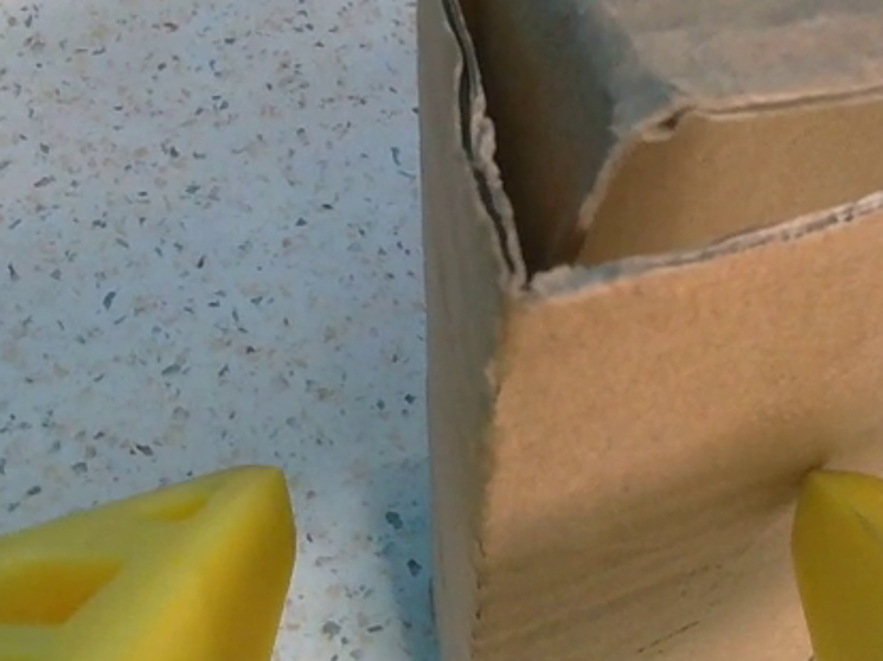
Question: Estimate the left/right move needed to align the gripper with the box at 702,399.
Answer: 14 millimetres right

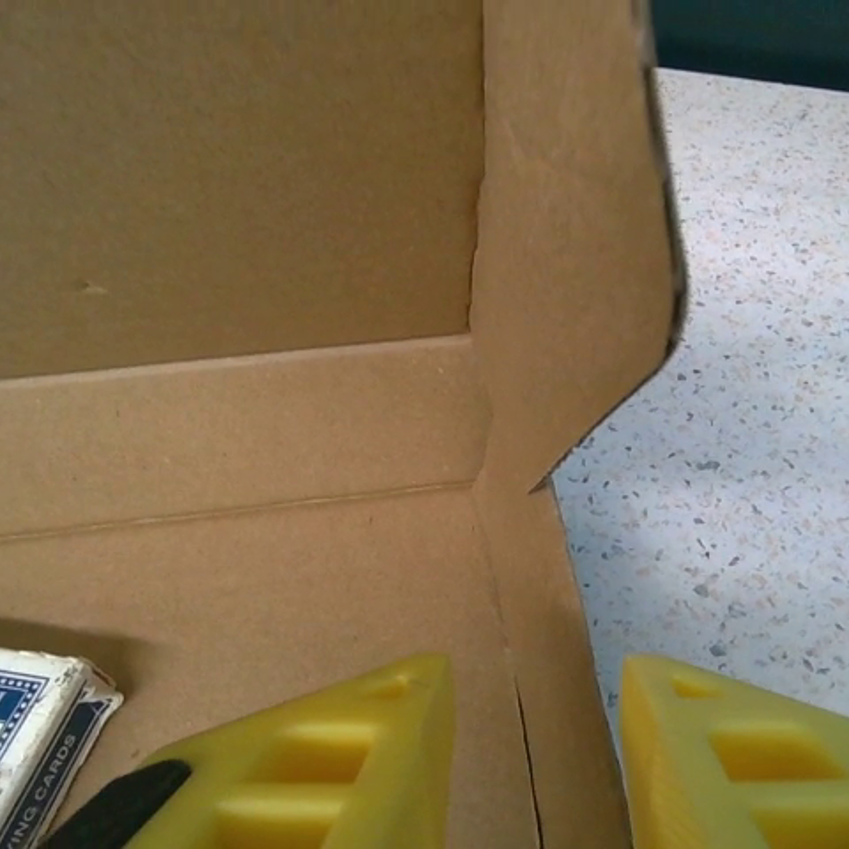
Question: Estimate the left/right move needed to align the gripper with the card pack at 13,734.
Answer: 111 millimetres left

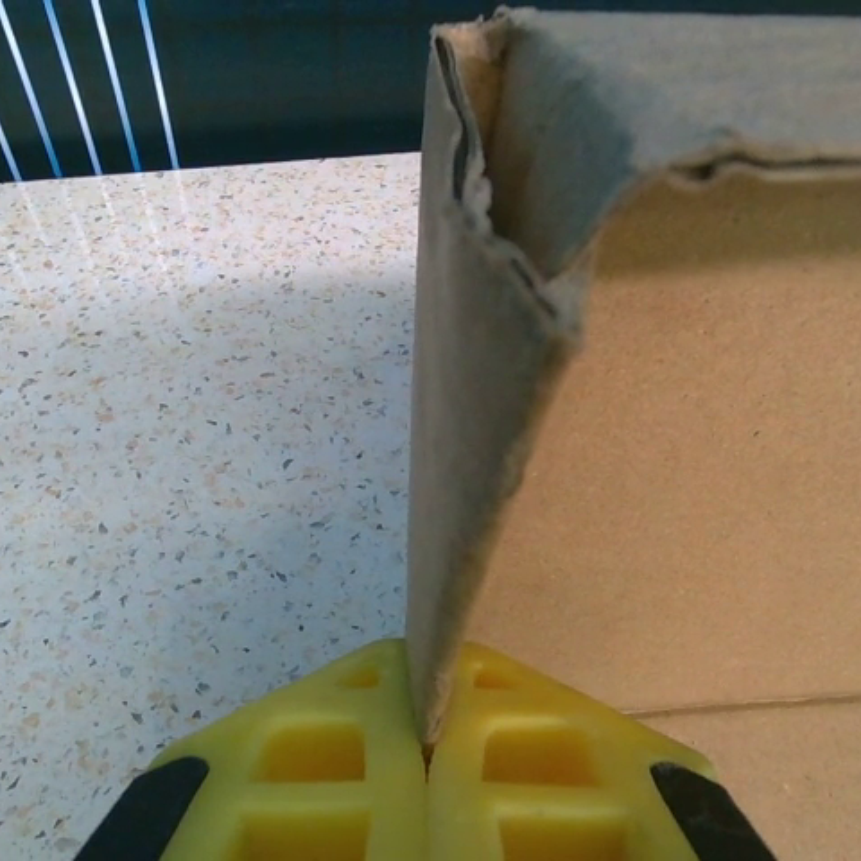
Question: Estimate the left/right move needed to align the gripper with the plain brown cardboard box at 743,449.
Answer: 53 millimetres right

